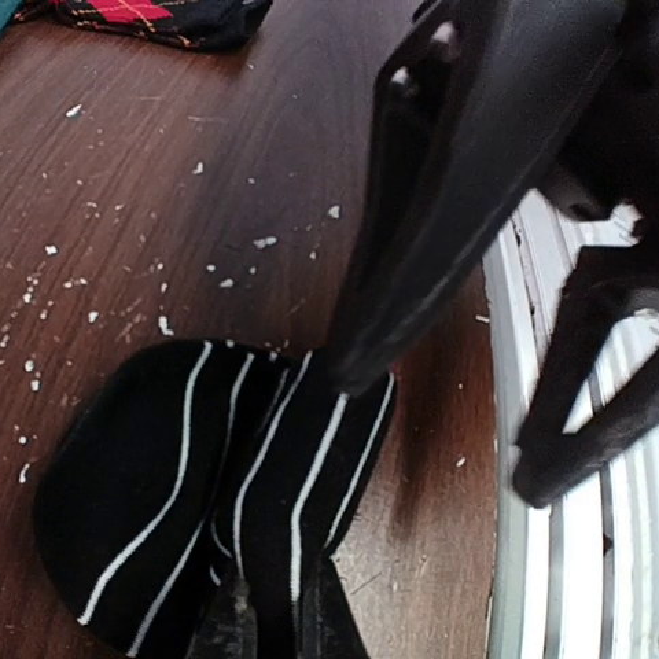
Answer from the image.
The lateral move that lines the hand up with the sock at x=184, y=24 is 0.050m left.
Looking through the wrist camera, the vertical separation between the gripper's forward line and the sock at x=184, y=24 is 0.153m up.
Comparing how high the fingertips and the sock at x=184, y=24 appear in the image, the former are lower.
